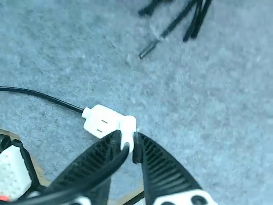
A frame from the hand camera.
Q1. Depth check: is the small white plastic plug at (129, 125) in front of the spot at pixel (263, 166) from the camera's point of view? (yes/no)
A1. yes

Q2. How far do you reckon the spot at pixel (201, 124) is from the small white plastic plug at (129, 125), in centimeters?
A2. approximately 10.4 centimeters

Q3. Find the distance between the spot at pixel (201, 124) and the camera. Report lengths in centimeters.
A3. approximately 21.3 centimeters

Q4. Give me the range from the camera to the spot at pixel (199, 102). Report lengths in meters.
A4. approximately 0.208 meters

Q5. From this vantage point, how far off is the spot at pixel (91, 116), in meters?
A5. approximately 0.193 meters

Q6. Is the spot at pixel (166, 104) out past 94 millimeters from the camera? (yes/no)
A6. yes

